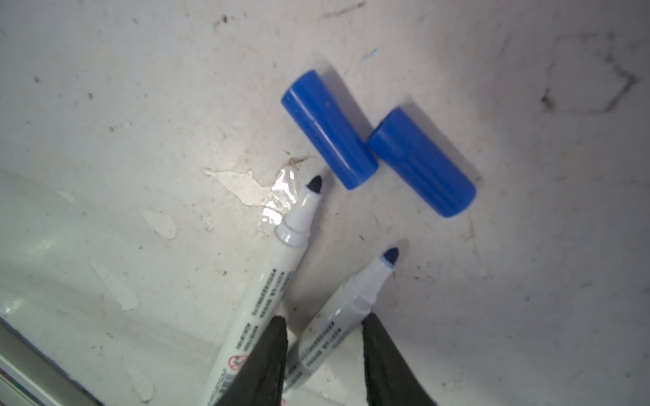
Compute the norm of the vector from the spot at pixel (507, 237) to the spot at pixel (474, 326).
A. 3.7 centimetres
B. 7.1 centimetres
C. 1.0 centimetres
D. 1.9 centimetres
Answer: A.
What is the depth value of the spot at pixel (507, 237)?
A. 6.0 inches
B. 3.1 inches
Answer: B.
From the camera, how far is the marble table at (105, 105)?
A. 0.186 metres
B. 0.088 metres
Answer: B.
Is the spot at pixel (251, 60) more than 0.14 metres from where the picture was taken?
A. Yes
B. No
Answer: B.
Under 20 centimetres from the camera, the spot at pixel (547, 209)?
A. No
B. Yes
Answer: B.
